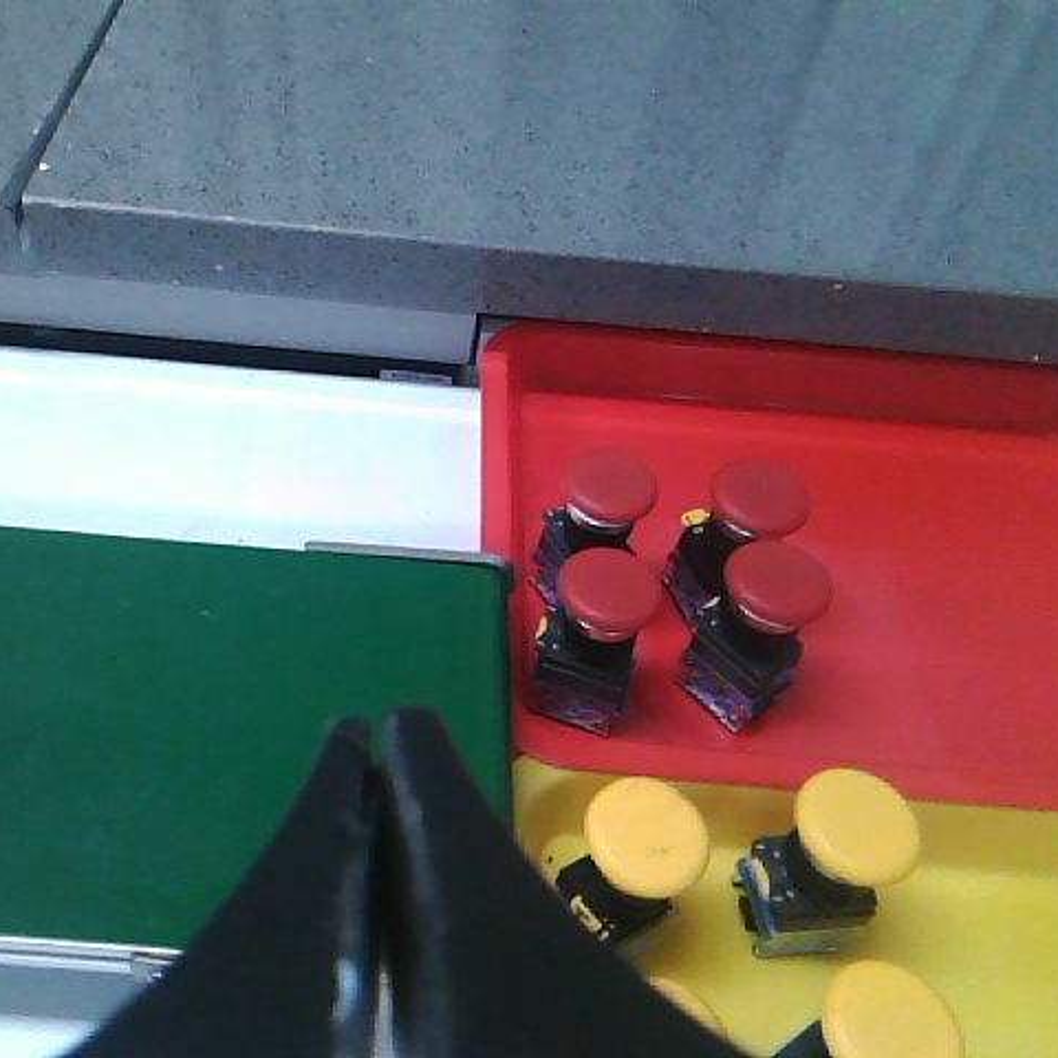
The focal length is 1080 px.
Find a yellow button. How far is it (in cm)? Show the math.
Pixel: (649, 836)
Opposite edges: (596, 862), (696, 812)
Span in pixels = √((696 − 596)² + (862 − 812)²) = 112 px
Real span ≈ 3.6 cm
Depth = focal length × real span ÷ span in pixels = 1080 × 3.6 ÷ 112 = 34.7 cm
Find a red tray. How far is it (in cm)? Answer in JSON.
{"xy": [942, 677], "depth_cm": 46.3}
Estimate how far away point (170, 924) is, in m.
0.314
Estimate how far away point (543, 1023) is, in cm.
6.3
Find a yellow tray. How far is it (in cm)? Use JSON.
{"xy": [986, 920], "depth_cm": 39.5}
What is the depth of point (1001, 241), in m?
0.524
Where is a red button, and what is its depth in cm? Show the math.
Pixel: (609, 594)
Opposite edges: (574, 557), (641, 624)
Span in pixels = √((641 − 574)² + (624 − 557)²) = 95 px
Real span ≈ 3.5 cm
Depth = focal length × real span ÷ span in pixels = 1080 × 3.5 ÷ 95 = 39.8 cm
